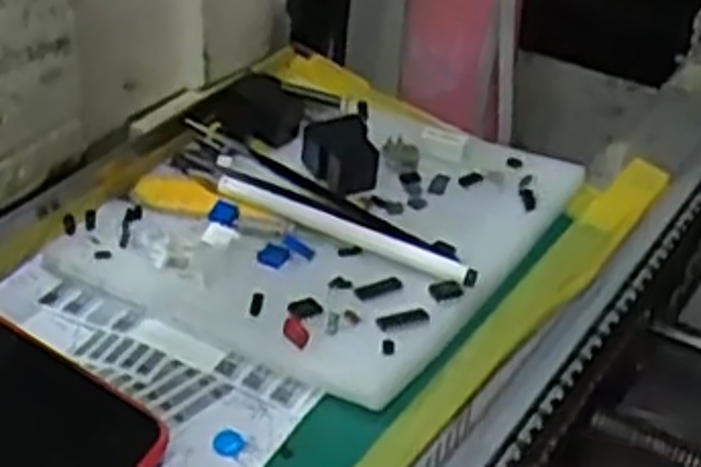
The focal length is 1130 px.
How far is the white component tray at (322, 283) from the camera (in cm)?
47.6
